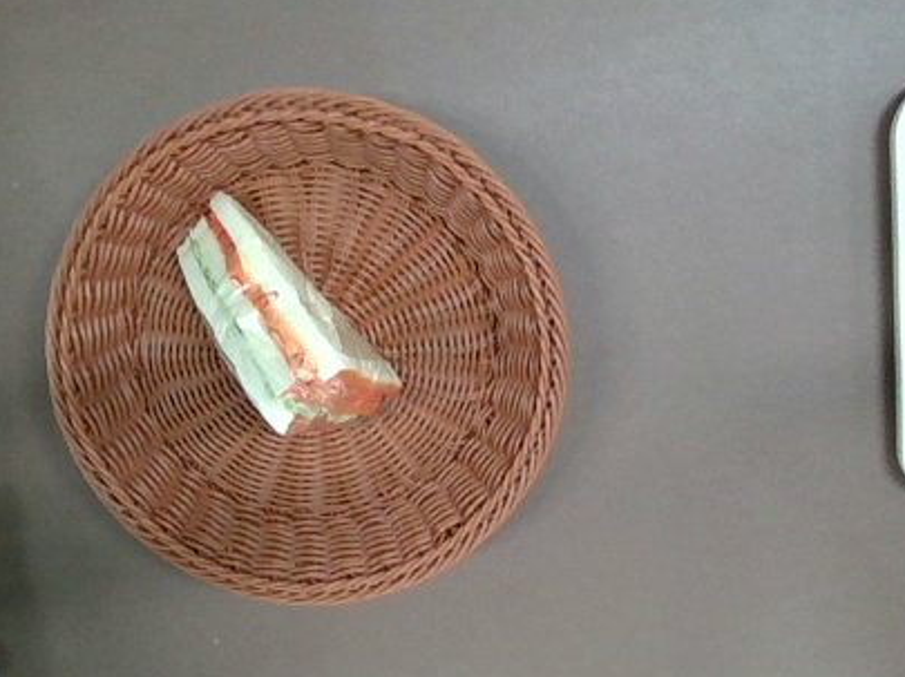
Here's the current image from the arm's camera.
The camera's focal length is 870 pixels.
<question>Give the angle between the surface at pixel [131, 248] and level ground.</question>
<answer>About 56 degrees</answer>
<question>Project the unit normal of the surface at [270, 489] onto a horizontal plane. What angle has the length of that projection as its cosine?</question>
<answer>About 84 degrees</answer>
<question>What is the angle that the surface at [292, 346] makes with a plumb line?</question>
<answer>About 55 degrees</answer>
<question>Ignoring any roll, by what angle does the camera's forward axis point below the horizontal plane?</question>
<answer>About 80 degrees</answer>
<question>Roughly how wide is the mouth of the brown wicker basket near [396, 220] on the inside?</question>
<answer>About 275 mm</answer>
